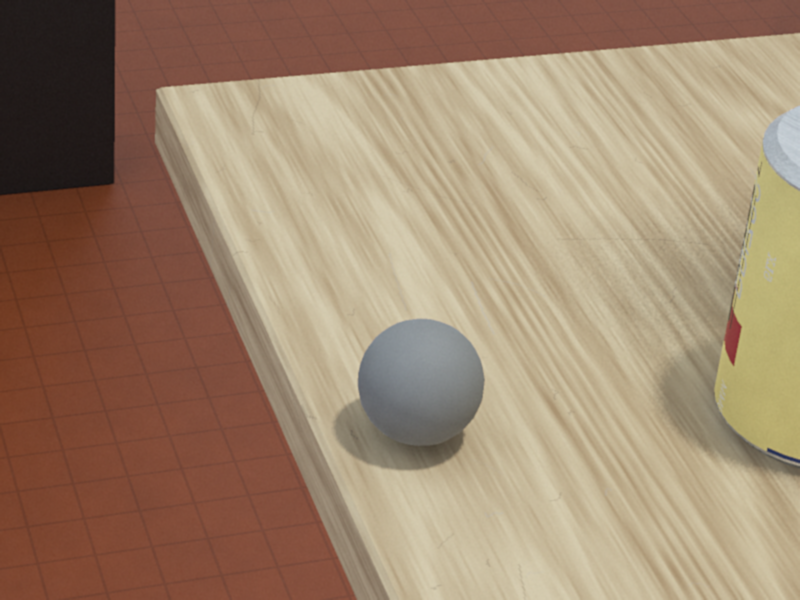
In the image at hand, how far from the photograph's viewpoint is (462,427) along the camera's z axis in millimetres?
737

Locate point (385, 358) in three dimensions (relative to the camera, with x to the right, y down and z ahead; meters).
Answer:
(-0.005, 0.019, 0.728)

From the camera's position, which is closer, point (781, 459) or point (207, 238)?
point (781, 459)

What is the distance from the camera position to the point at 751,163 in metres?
0.93

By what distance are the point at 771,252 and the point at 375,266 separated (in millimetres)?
176

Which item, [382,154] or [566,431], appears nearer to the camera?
[566,431]

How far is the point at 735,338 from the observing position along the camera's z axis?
0.75 metres

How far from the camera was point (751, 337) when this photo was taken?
2.434ft

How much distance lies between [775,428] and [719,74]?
283mm

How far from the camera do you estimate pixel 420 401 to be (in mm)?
723

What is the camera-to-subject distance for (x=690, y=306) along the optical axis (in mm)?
833

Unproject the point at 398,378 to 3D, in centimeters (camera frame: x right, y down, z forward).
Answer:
(0.0, 2.6, 72.4)

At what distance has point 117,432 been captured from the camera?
7.335 ft

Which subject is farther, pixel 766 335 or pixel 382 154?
pixel 382 154

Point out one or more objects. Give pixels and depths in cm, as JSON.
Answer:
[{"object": "ball", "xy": [421, 382], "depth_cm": 72.2}]

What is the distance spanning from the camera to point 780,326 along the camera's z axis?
0.73 metres

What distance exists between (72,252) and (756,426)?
181.9cm

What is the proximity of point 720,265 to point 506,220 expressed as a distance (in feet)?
0.28
